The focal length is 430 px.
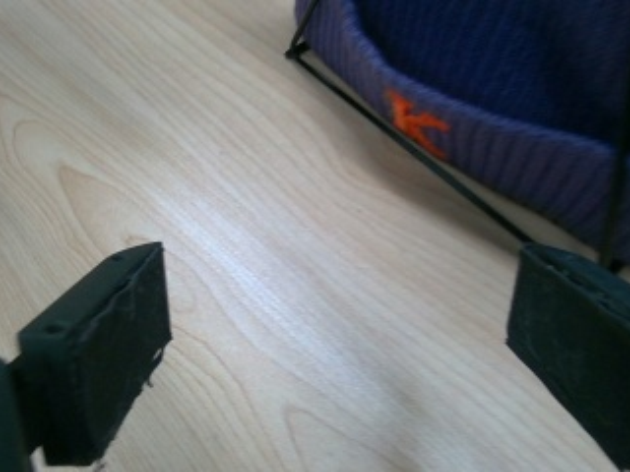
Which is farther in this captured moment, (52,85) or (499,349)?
(52,85)

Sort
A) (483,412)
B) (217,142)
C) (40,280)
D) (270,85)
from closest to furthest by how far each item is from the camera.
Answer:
(483,412), (40,280), (217,142), (270,85)

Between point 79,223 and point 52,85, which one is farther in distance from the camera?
point 52,85

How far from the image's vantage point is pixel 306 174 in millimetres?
201

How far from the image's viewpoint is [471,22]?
16.5cm

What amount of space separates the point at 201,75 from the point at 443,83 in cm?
13.0

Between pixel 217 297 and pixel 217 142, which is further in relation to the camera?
pixel 217 142

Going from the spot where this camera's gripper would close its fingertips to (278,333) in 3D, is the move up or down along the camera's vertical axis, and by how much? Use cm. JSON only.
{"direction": "down", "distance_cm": 3.1}

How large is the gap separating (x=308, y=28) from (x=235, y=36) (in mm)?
48

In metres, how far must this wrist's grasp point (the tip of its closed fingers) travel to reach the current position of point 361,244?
0.07

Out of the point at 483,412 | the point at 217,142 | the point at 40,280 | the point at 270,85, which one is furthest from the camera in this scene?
the point at 270,85

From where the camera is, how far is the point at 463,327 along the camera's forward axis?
16.7 cm

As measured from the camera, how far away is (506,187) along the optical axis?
18.3 centimetres

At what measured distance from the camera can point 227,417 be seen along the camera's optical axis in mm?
149

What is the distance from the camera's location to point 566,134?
0.473 feet

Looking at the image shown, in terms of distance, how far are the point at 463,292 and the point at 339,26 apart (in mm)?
132

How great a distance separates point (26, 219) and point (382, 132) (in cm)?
17.1

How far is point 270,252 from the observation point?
0.18 meters

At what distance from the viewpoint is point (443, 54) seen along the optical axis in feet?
0.59

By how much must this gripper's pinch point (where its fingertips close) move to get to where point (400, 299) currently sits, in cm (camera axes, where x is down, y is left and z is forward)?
(1.9, -2.8, 5.9)

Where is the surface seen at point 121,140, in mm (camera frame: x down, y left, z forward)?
(-48, 97, 210)

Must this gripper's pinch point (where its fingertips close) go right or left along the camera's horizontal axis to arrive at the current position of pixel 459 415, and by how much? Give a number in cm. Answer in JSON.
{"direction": "right", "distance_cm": 4.5}

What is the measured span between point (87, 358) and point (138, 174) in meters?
0.15

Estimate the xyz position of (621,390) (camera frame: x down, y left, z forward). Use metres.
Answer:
(0.025, -0.049, 0.069)

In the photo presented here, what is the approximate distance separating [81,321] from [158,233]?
0.12 metres

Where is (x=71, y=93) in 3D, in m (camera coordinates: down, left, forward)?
(-0.077, 0.132, 0.226)

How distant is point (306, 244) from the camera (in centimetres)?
18.3
